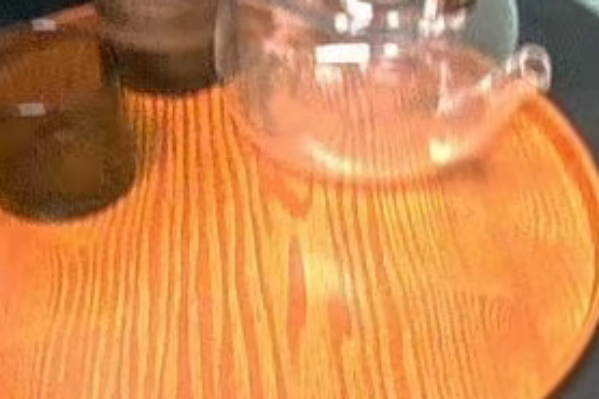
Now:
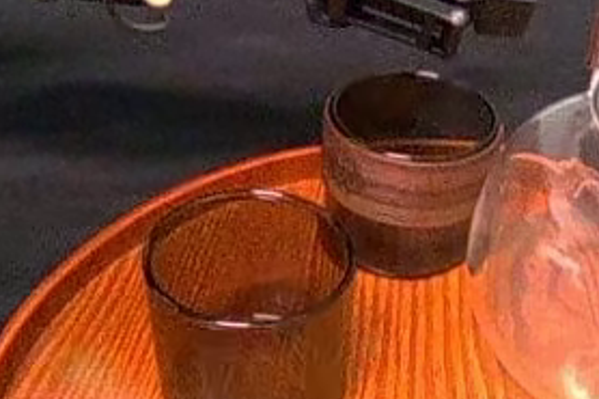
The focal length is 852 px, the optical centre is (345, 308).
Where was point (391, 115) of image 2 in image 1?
out of view
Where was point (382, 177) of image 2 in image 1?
[143, 13]
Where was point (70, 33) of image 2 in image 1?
out of view
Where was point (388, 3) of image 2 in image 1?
out of view
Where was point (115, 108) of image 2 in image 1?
out of view
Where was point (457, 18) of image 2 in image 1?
out of view
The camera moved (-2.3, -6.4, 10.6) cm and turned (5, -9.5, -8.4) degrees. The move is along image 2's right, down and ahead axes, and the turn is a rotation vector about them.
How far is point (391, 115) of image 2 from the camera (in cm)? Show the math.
In image 1: out of view, so can't triangulate
Depth ≈ 36.4 cm
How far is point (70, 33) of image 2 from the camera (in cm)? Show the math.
In image 1: out of view, so can't triangulate
Depth ≈ 50.8 cm
